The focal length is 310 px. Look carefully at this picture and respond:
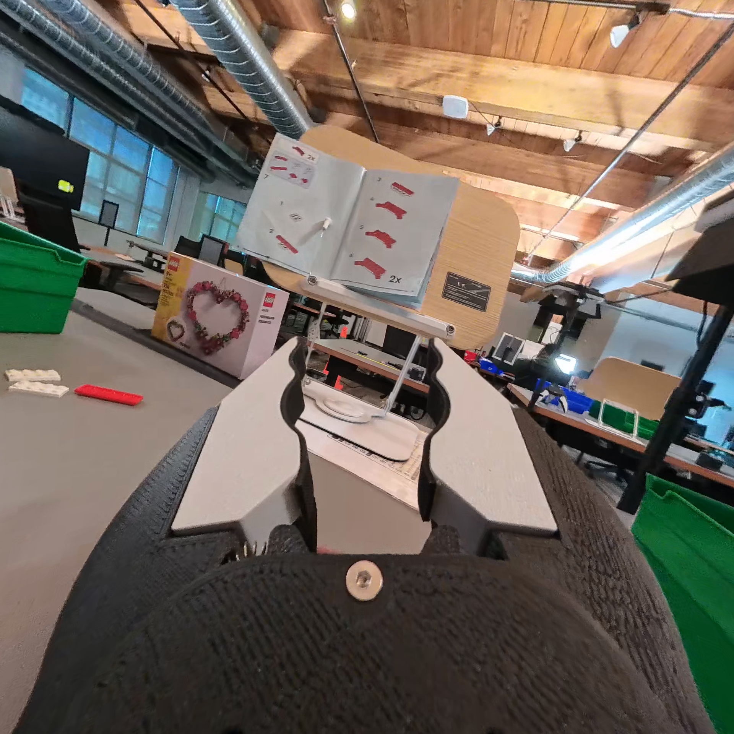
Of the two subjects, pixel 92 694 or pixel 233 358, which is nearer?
pixel 92 694

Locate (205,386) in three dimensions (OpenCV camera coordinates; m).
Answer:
(-0.203, 0.024, 0.387)

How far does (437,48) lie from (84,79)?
19.175 feet

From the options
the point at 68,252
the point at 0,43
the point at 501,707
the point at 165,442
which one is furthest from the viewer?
the point at 0,43

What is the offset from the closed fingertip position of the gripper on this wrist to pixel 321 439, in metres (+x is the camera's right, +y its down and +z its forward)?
(-0.051, 0.097, 0.198)

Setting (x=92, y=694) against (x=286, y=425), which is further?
(x=286, y=425)

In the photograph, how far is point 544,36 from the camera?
2467 mm

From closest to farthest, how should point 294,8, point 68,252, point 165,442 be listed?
1. point 165,442
2. point 68,252
3. point 294,8

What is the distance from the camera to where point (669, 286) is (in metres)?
4.846

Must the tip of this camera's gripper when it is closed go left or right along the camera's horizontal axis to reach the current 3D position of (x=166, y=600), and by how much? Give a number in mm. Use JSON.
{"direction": "left", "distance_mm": 33}

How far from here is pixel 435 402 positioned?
0.347 ft

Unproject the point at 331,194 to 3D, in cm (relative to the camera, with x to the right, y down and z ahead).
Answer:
(-4.8, -23.0, 41.0)

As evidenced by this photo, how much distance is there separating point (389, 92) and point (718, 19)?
2404mm

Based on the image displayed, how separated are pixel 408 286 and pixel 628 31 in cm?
353.4

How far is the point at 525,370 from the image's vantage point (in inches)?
128.15

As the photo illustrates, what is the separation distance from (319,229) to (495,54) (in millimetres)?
3726

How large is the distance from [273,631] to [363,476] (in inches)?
10.65

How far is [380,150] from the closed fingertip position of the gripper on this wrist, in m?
0.400

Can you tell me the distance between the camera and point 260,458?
0.076 metres

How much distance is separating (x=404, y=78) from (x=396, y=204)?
146.42 inches

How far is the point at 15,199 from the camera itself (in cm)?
253.2

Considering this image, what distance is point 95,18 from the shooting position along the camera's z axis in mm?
3315

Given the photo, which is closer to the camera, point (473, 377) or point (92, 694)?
point (92, 694)

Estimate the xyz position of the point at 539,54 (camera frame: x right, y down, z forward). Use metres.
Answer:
(1.473, -2.662, 2.623)

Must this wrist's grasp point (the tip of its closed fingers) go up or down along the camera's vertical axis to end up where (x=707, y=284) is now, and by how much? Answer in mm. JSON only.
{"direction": "up", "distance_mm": 85}

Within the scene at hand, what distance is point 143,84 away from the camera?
417.6 cm

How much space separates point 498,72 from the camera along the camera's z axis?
2786mm
